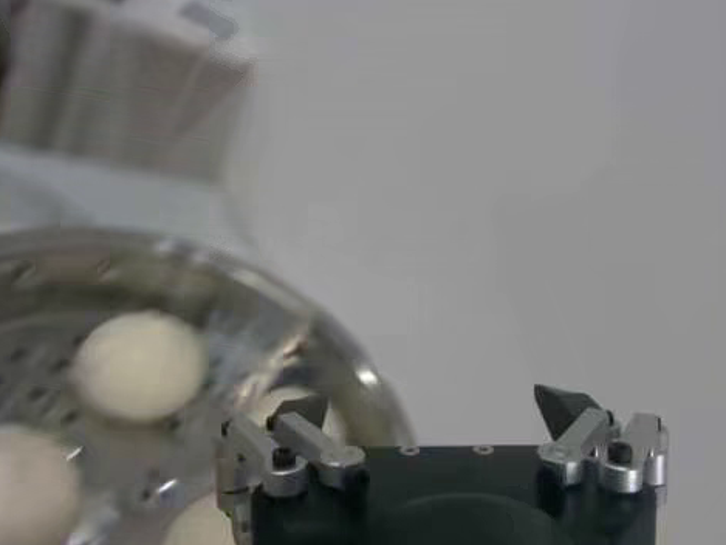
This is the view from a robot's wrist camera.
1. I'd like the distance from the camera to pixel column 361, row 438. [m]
0.370 m
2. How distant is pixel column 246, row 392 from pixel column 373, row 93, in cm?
43.5 cm
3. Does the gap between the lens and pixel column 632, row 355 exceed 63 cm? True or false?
false
